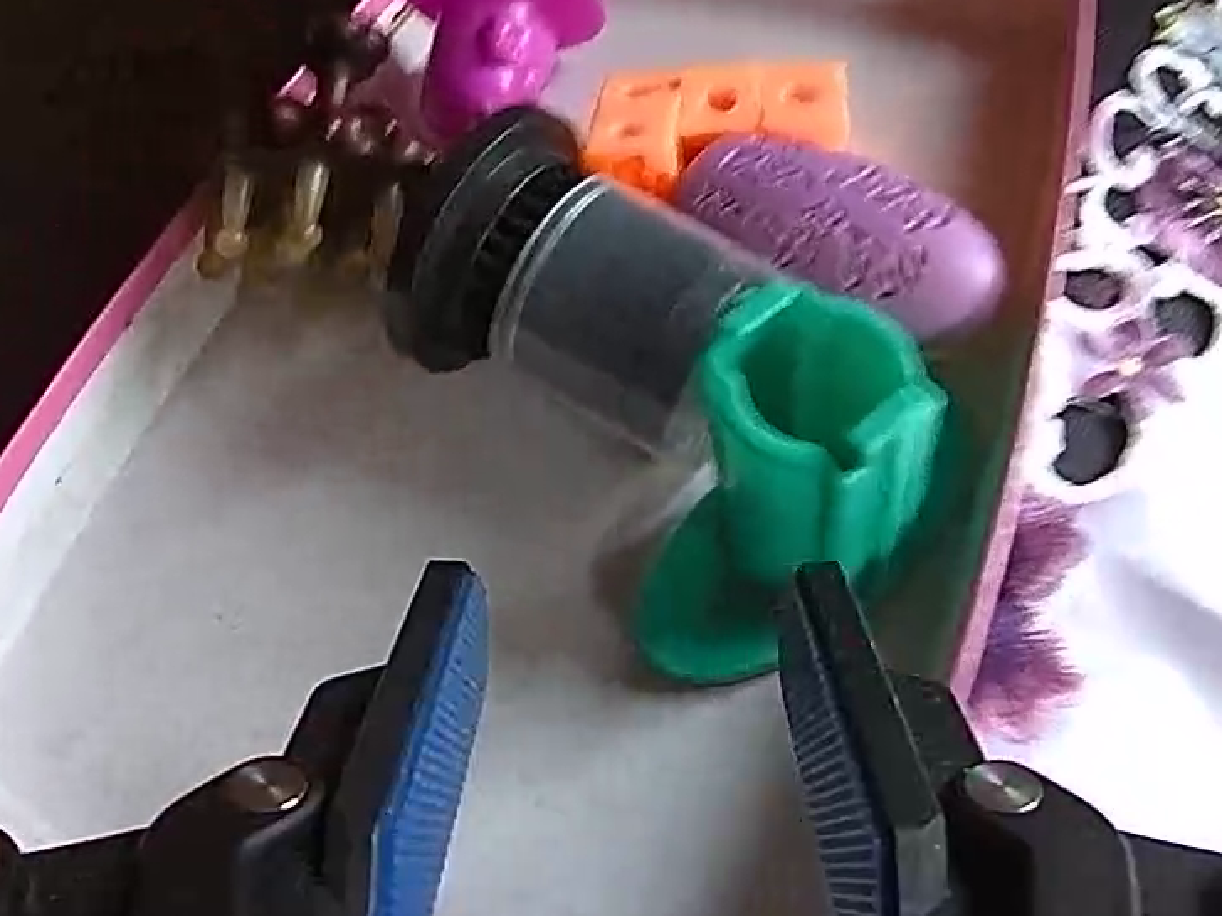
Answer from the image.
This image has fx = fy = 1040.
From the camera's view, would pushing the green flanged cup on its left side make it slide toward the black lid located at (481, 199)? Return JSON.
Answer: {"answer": "no"}
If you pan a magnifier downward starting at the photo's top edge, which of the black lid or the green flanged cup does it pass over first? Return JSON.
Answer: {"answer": "the black lid"}
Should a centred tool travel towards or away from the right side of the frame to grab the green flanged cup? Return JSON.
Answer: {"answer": "towards"}
